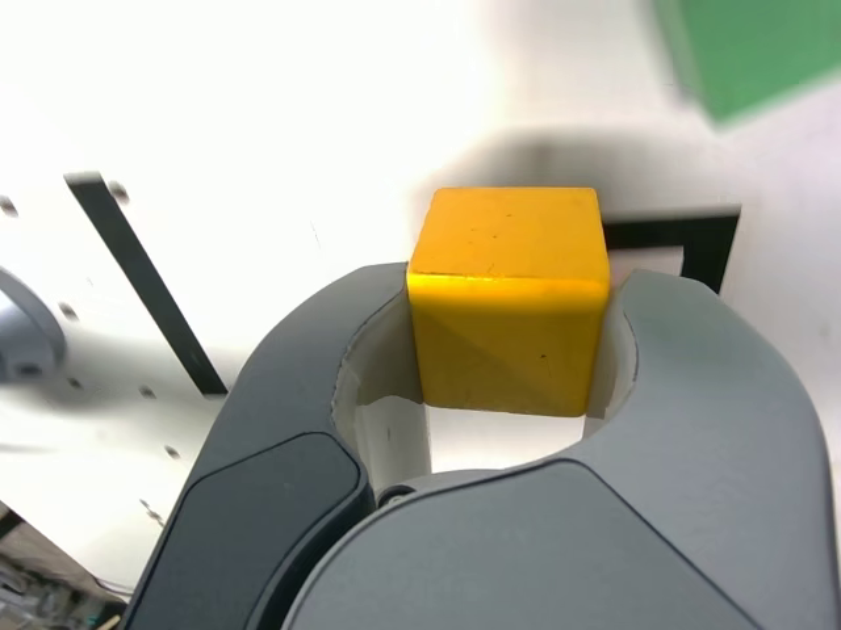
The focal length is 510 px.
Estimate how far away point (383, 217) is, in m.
0.223
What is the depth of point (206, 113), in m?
0.204
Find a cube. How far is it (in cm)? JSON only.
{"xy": [511, 295], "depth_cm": 10.4}
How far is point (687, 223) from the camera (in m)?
0.205
